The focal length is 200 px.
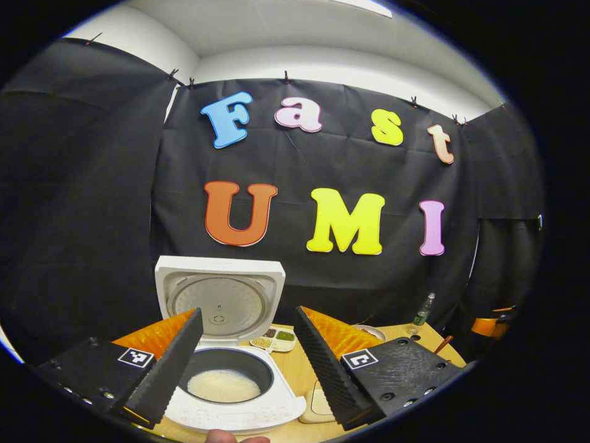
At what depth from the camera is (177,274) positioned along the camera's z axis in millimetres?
251

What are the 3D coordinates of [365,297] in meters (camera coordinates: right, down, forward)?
(0.328, 0.375, 0.789)

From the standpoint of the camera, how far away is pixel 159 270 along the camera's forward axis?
9.15 inches

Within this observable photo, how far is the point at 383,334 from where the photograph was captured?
56.1cm

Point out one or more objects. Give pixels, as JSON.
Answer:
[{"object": "white rice cooker", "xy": [238, 408]}]

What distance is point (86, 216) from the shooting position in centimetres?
38.2

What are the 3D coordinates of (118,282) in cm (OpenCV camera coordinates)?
(-65.7, 27.1, 49.7)

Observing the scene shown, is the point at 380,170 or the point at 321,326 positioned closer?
the point at 321,326

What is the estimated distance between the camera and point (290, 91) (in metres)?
0.808

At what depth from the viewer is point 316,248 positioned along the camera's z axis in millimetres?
799

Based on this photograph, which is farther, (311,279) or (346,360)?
(311,279)

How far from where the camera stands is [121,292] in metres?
0.504

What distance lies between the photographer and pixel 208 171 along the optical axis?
0.759 metres

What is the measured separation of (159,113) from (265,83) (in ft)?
1.850

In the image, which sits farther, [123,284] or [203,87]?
[203,87]

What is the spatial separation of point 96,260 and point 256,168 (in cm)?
76.2

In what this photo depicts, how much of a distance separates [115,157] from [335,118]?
3.154ft

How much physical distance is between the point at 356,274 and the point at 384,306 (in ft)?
0.810
